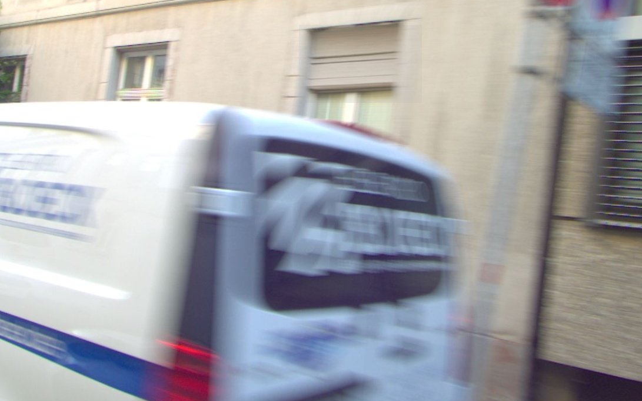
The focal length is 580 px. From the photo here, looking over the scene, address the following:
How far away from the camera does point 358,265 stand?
199 centimetres

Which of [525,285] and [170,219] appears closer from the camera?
[170,219]

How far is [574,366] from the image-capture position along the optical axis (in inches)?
187

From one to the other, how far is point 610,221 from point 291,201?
12.8 feet

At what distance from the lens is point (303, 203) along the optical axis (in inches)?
68.6

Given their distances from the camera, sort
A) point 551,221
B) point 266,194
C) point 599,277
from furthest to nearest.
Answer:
point 551,221
point 599,277
point 266,194

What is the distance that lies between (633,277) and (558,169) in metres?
1.06

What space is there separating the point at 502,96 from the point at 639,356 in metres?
2.28

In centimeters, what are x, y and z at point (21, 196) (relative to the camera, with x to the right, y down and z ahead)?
(-108, -1, 201)

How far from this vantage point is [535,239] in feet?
16.4

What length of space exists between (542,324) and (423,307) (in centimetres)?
316

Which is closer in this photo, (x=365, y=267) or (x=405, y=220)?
(x=365, y=267)

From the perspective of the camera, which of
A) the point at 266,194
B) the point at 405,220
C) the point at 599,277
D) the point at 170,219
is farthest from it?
the point at 599,277

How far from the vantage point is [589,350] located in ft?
15.4

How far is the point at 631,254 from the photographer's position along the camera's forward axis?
463 cm

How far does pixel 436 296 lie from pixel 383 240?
577 millimetres

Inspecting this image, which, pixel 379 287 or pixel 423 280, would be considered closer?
pixel 379 287

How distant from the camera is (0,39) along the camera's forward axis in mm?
9505

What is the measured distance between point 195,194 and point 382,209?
3.06ft

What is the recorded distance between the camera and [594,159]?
4848 millimetres

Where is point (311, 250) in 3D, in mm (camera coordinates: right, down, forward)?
(-31, 143, 1708)

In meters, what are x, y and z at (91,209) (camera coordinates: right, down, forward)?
(-0.71, 0.03, 1.75)

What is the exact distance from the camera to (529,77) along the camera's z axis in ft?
10.4
